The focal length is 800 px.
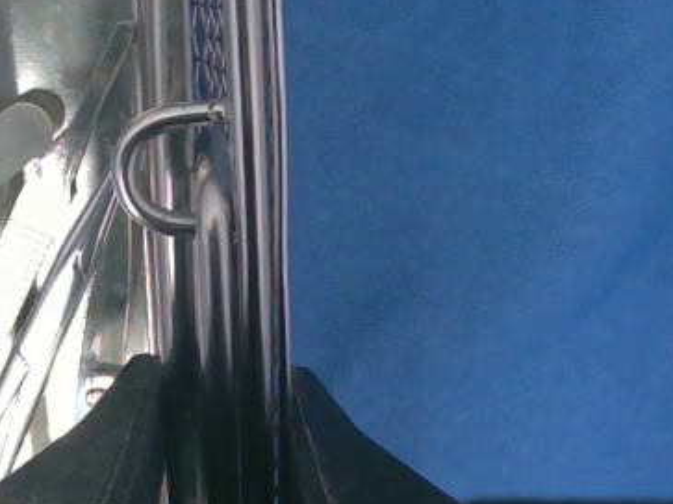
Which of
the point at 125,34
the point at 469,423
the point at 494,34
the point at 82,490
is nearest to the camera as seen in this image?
the point at 82,490

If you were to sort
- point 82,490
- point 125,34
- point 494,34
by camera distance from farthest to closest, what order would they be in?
point 494,34
point 125,34
point 82,490

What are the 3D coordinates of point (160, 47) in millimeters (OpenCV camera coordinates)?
(-31, -36, 141)

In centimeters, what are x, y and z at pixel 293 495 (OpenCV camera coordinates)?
(-0.6, 3.6, 11.6)

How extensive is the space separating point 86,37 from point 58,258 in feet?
0.138

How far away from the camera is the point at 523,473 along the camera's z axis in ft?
0.665

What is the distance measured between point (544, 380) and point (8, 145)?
13.2cm

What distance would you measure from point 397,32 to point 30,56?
72 mm

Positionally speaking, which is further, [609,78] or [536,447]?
[536,447]

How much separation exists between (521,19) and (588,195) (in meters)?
0.042

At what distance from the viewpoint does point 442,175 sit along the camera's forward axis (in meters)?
0.176

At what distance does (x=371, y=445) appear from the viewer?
101 mm

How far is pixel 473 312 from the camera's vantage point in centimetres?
18.7

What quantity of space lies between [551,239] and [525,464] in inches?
2.25

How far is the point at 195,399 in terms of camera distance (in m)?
0.123

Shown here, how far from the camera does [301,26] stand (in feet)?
0.526

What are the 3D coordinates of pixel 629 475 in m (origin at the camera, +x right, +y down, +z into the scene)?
(0.073, 0.057, 0.210)

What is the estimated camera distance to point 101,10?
144 millimetres

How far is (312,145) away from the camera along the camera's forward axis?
168 millimetres

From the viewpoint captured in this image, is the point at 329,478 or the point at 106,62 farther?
the point at 106,62

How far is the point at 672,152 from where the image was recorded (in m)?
0.186

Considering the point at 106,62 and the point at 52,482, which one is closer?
the point at 52,482

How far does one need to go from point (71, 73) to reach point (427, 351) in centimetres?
9.9
